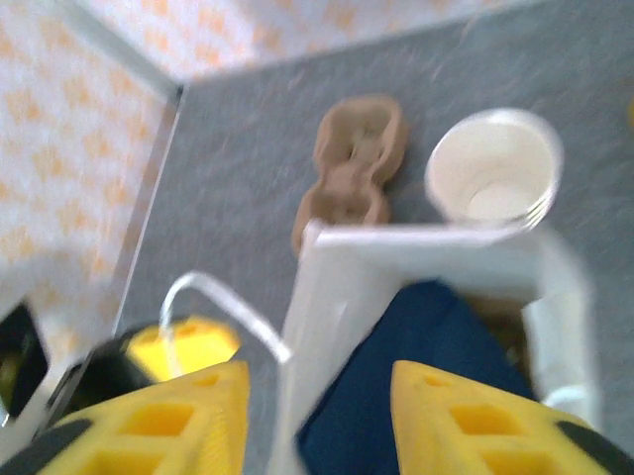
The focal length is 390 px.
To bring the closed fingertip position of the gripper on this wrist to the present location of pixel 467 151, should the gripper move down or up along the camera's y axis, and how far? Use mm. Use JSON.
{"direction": "up", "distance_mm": 98}

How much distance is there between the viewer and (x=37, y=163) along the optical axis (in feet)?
2.08

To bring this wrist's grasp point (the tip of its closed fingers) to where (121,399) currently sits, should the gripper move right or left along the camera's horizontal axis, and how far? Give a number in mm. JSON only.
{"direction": "left", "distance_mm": 37}

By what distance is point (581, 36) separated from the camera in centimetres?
44.0

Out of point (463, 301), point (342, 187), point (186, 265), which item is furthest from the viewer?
point (186, 265)

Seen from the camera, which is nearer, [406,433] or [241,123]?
[406,433]

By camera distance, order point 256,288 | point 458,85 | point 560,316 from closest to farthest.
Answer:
point 560,316 → point 458,85 → point 256,288

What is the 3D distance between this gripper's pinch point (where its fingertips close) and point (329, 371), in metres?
0.14

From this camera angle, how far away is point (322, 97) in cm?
60.4

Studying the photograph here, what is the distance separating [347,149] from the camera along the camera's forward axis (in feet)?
1.66

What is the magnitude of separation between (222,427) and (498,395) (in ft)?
0.17

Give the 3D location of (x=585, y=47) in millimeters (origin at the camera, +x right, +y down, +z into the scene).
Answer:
(299, -210, 433)

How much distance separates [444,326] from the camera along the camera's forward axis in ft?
1.04

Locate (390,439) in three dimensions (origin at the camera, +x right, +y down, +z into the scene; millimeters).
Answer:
(45, 133, 248)

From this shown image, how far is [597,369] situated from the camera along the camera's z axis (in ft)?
1.12

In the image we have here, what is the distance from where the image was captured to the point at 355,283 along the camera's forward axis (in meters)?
0.25

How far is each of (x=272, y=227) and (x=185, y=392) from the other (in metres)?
0.50

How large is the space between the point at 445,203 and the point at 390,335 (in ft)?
0.36

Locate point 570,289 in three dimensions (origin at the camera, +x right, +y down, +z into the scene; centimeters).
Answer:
(11.2, 2.5, 17.3)

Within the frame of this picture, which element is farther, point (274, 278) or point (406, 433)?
point (274, 278)

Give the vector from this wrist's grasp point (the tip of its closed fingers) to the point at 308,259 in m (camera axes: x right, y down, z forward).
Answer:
(-0.007, -0.021, 0.117)

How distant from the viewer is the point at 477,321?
327mm

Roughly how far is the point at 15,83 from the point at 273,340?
0.57m

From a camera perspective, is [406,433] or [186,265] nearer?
[406,433]

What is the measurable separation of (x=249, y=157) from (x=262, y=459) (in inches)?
17.34

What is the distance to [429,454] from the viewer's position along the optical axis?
2.56 inches

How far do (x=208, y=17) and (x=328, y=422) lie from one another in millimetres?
668
